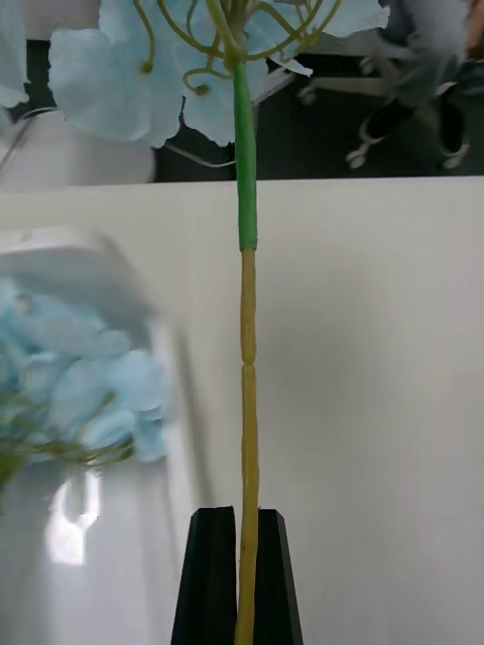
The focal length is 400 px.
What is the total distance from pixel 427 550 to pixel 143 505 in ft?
0.627

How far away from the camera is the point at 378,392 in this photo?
1.022 feet

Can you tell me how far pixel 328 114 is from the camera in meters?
1.594

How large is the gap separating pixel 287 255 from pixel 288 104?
1.498 meters

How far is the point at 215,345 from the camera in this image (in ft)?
1.039

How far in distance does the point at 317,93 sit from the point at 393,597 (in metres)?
1.819

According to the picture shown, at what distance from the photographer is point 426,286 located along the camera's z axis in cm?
36.4

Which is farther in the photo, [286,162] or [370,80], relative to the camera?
[370,80]

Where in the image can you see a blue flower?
[202,60]

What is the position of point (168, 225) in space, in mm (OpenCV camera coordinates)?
(-66, -91, 367)

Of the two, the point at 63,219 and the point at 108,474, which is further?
the point at 63,219

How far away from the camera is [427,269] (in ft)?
1.222

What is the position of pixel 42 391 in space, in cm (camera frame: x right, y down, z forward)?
(-10.1, 3.5, 20.2)

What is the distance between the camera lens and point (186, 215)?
14.77 inches

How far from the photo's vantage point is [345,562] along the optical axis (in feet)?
0.838

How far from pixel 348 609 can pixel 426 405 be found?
6.05 inches

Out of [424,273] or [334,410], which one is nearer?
[334,410]

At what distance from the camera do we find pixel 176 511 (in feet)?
0.737
